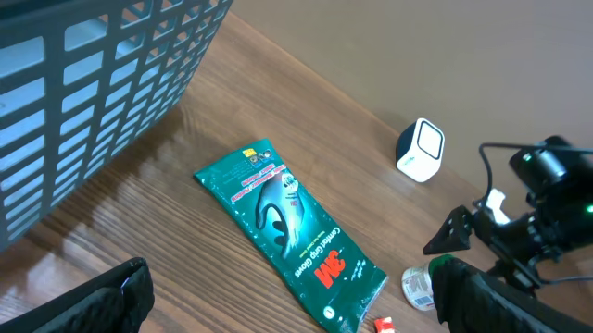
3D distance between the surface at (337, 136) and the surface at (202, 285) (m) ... 0.41
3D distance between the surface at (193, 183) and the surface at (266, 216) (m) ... 0.11
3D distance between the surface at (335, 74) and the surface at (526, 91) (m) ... 0.43
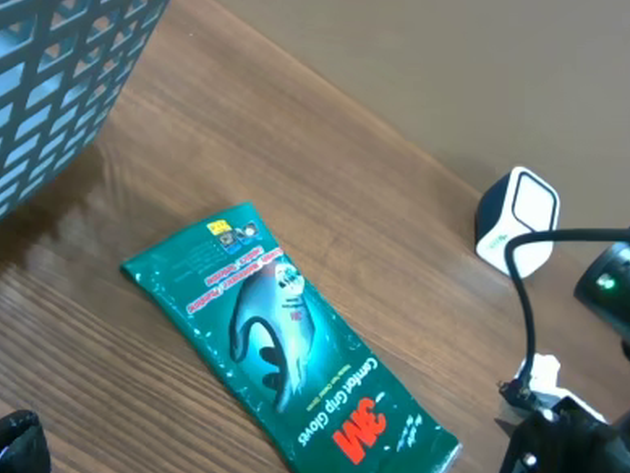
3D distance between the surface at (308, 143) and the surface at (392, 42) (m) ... 0.19
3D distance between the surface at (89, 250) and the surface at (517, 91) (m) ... 0.57
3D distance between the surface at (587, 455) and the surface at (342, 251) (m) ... 0.47
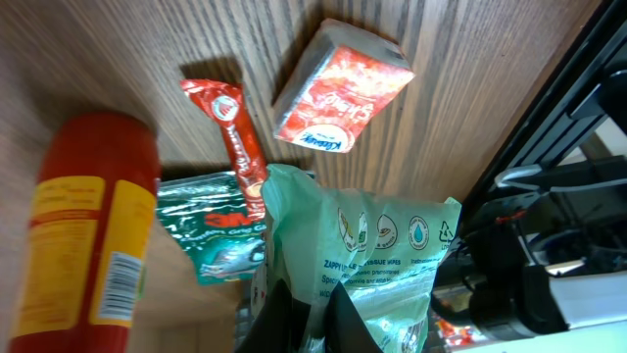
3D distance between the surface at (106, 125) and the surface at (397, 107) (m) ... 0.19
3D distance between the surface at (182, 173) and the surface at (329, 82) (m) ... 0.15
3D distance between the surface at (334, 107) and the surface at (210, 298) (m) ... 0.61
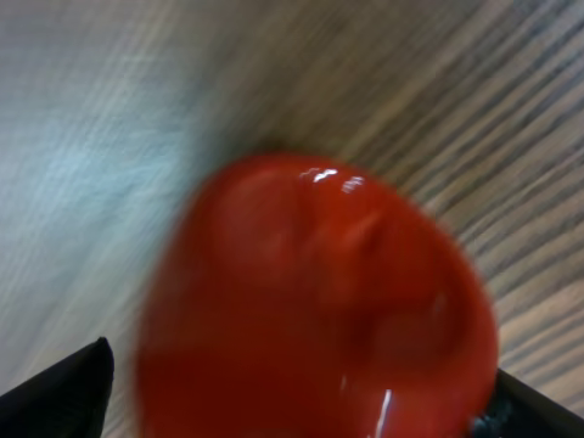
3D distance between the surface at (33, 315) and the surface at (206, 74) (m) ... 0.11
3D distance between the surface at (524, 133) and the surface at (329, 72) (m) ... 0.05
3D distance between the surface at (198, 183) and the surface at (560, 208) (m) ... 0.09
